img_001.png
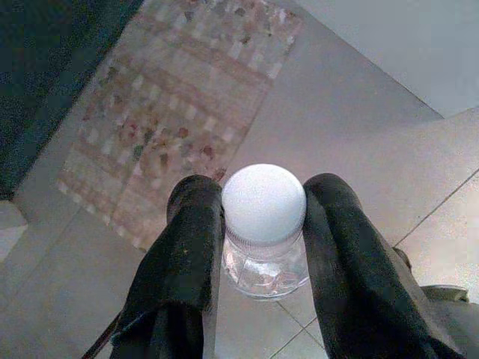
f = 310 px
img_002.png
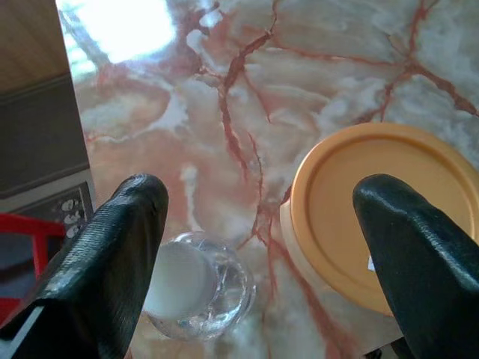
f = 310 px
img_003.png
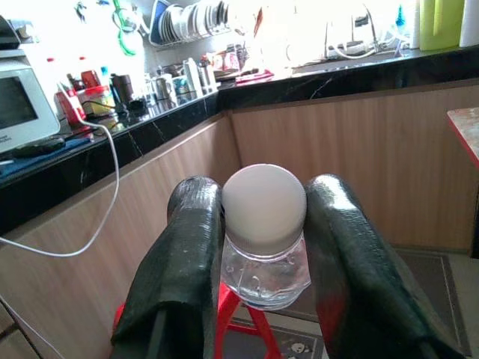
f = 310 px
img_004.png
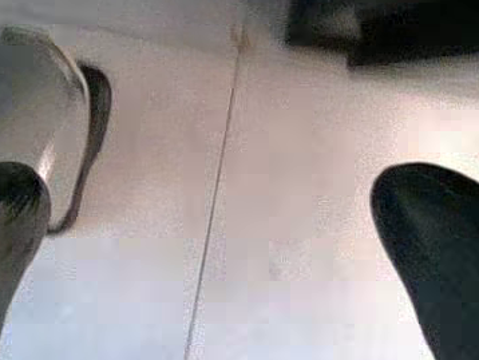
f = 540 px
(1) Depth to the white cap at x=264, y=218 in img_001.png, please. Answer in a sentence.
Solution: In camera coordinates, the white cap at x=264, y=218 in img_001.png has a depth of 92 millimeters.
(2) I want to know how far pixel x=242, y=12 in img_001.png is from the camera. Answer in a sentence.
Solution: From the lens, pixel x=242, y=12 in img_001.png is about 628 millimeters away.
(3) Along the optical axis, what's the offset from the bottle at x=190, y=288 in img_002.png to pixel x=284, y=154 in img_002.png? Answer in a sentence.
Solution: Taking the bottle at x=190, y=288 in img_002.png as the reference, pixel x=284, y=154 in img_002.png is farther away by 169 millimeters.
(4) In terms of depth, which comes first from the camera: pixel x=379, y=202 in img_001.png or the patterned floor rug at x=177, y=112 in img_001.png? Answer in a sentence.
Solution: Between pixel x=379, y=202 in img_001.png and the patterned floor rug at x=177, y=112 in img_001.png, the one closer to the camera is pixel x=379, y=202 in img_001.png.
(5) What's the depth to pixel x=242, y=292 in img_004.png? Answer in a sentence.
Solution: Pixel x=242, y=292 in img_004.png lies at roughly 703 millimeters from the camera.
